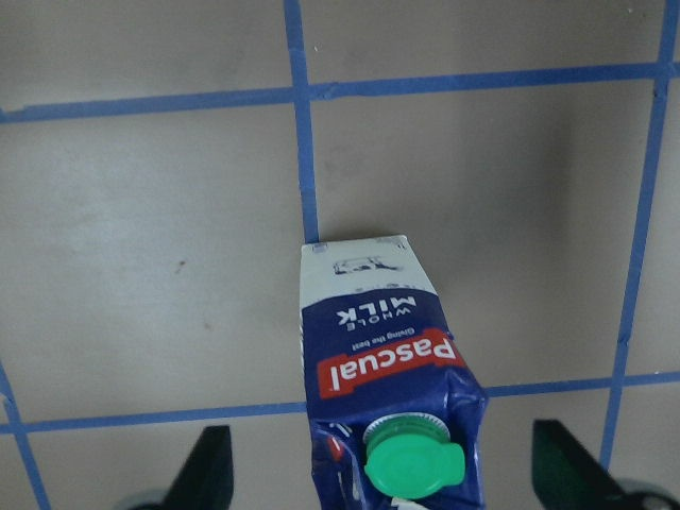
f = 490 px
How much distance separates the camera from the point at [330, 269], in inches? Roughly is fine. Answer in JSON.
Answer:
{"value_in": 11}
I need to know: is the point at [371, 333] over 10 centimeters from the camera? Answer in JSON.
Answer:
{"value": true}
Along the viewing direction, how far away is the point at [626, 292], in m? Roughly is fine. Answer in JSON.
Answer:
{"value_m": 0.38}
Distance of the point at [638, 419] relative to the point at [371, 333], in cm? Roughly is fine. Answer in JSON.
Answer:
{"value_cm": 33}
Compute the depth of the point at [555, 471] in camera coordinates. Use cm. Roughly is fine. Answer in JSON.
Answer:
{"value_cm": 13}
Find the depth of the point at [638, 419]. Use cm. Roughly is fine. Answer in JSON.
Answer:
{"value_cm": 42}
